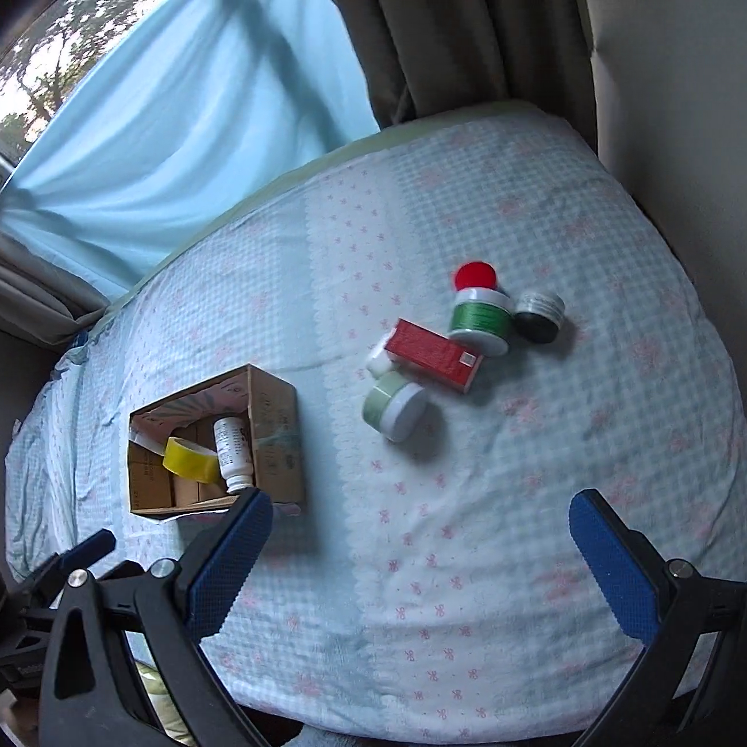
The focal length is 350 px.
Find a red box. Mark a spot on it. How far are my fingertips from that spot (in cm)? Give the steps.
Where the fingertips would meet: at (421, 489), depth: about 12.9 cm
Red box: at (416, 346), depth: about 38.7 cm
Forward = object depth - fingertip depth = 38.7 - 12.9 = 25.8 cm
Right of the fingertips: about -0.3 cm
Down from the fingertips: about -8.7 cm
Distance = sqrt(forward^2 + right^2 + down^2) = sqrt(25.8^2 + (-0.3)^2 + (-8.7)^2) = 27.2 cm
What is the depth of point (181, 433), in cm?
52.6
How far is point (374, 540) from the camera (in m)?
0.39
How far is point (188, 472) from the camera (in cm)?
40.7
